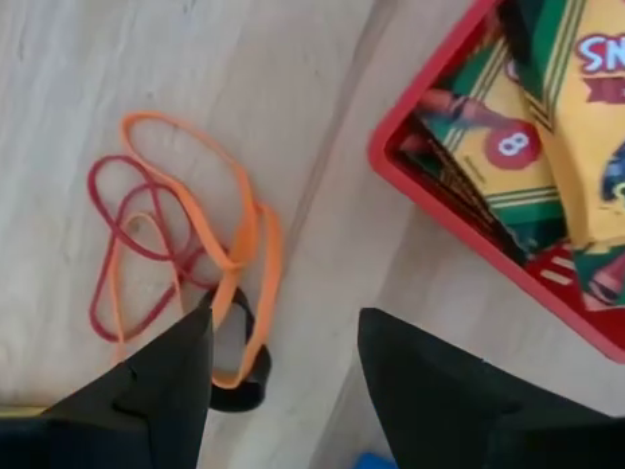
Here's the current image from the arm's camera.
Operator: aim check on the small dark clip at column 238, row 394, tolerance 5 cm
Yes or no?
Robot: no
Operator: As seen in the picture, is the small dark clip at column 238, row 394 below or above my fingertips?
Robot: below
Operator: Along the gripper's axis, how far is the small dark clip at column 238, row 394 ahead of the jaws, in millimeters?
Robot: 55 mm
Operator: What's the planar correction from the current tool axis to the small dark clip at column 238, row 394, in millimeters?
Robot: left by 14 mm / down by 66 mm
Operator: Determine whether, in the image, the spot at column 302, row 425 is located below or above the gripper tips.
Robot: below
